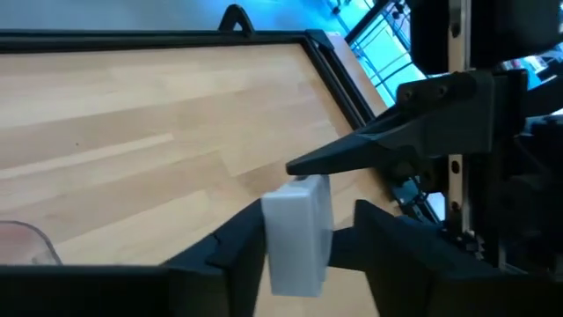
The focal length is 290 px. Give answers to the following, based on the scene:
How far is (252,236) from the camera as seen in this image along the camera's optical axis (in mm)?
77

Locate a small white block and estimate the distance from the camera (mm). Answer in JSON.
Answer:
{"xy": [297, 231], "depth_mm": 88}

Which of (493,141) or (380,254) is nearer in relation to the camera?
(380,254)

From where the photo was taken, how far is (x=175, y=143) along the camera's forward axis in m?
0.40

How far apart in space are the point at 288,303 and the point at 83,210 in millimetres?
277

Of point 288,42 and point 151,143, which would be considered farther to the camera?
point 288,42

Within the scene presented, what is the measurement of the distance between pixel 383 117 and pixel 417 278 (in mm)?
98

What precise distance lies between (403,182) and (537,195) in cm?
49.9

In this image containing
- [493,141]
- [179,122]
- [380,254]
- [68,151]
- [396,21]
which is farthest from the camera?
[396,21]

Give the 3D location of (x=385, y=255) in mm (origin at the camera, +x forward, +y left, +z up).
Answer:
(79, -28, -26)

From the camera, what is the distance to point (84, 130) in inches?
13.69

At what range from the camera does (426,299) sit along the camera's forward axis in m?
0.06

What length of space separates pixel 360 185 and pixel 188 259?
0.53 meters

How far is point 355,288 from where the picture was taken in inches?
17.72

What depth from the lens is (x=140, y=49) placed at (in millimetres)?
436

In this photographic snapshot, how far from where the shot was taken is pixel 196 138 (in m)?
0.42

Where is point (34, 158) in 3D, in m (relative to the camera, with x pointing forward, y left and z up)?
(0.310, 0.275, 0.004)

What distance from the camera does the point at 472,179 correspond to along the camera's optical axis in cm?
13.5
